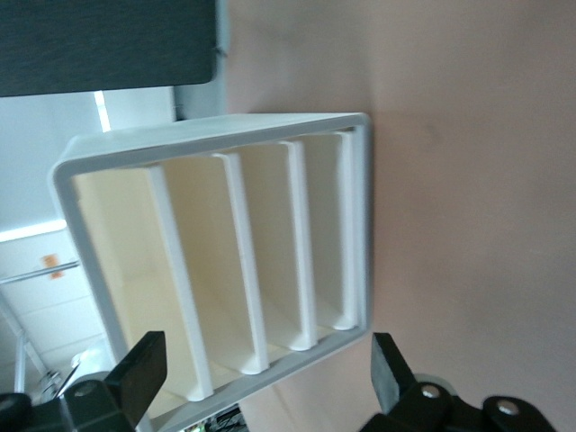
[request] the depth at pixel column 377, row 30?
[reply] around 13 inches
[request] What's the z-distance of pixel column 497, row 256 from the camera?
[reply] around 11 inches
[request] Between pixel column 497, row 256 and pixel column 351, row 222, what's the distance?
[reply] around 6 inches
[request] please estimate depth for pixel column 165, row 187
[reply] around 11 inches
[request] How far is pixel column 489, row 79 from pixel column 165, row 187?
[reply] around 10 inches
